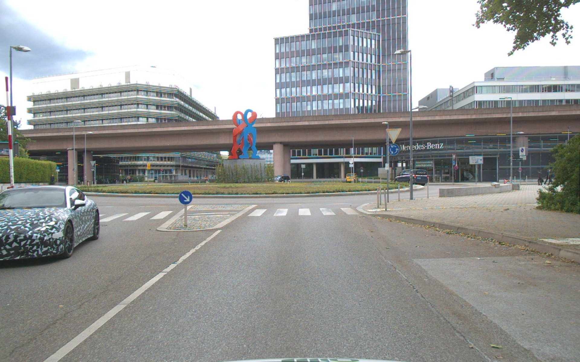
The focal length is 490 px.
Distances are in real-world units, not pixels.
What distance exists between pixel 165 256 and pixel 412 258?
4.73 metres

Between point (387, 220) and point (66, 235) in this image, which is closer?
point (66, 235)

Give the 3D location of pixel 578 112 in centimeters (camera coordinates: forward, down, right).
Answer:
(7775, -989, 4526)

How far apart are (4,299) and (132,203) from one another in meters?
24.7

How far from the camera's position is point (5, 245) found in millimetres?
9018

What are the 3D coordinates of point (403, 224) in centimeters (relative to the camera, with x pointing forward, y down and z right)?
(1511, 139, 337)

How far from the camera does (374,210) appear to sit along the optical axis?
21.1m

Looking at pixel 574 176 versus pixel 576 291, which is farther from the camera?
pixel 574 176

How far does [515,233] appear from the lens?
10847 millimetres

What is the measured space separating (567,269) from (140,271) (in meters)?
6.84

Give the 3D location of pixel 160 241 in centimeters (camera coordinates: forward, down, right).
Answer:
(1155, 144, -319)

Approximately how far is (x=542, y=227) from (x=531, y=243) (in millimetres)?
2146

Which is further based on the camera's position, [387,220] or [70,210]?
[387,220]

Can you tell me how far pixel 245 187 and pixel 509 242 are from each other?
99.9 ft

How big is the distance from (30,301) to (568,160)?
17.6 meters

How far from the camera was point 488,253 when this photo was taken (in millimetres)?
9346

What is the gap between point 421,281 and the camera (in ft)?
24.2

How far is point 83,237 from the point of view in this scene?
10849mm

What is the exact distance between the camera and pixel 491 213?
1620 cm

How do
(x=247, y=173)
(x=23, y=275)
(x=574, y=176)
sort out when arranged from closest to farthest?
(x=23, y=275) → (x=574, y=176) → (x=247, y=173)

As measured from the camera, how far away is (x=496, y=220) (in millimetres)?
14061

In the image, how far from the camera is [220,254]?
9.59 m

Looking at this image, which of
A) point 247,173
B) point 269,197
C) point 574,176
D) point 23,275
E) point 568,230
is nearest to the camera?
point 23,275
